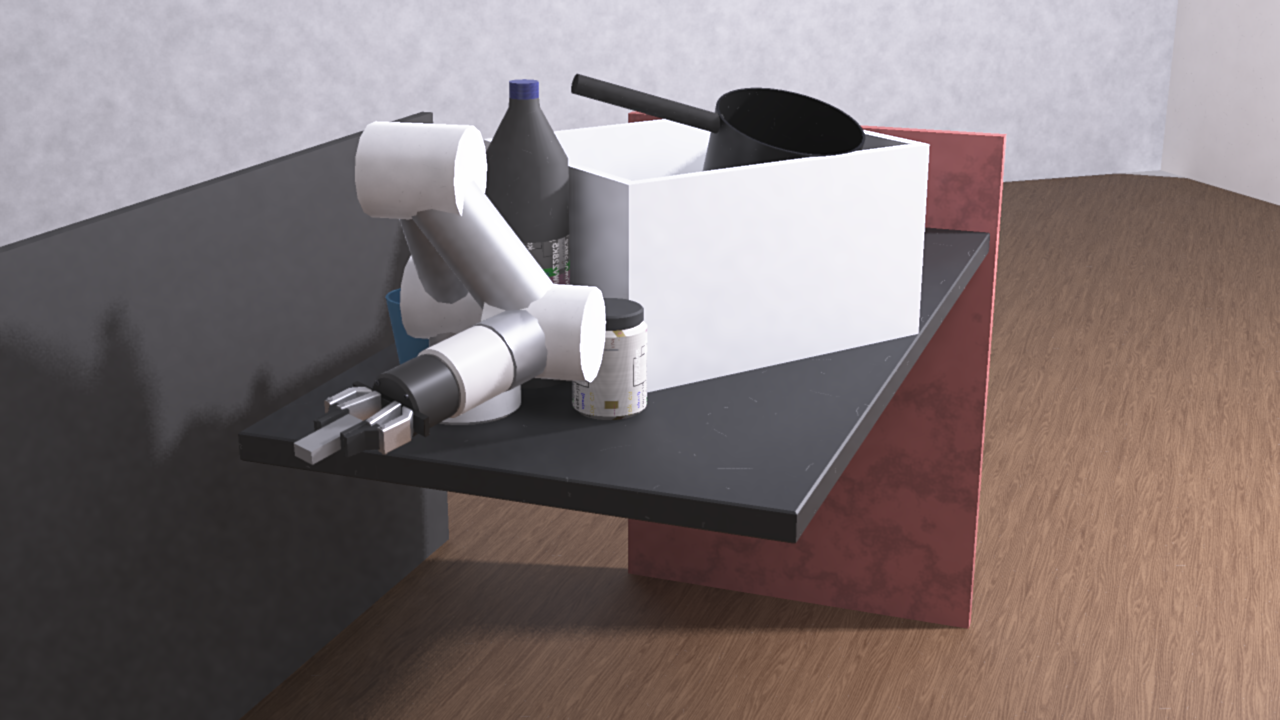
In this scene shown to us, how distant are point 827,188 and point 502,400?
16.94 inches

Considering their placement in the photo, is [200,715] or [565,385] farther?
[200,715]

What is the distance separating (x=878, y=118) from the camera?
559.5 cm

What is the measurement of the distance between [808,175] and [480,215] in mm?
426

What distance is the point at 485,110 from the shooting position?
5118 millimetres

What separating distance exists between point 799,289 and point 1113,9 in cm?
449.9

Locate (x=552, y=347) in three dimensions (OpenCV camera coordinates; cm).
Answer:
(-7.7, -1.1, 141.5)

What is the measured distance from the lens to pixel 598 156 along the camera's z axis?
6.178 ft

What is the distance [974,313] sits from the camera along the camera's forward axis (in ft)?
7.77

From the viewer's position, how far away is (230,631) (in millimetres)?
2210

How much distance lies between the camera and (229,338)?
2131mm

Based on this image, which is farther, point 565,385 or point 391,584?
point 391,584

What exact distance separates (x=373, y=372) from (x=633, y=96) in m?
0.41

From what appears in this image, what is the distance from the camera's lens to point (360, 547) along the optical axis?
2536 mm

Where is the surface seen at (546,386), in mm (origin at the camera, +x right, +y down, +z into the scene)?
(-97, 28, 1663)

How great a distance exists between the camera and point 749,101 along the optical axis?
72.29 inches
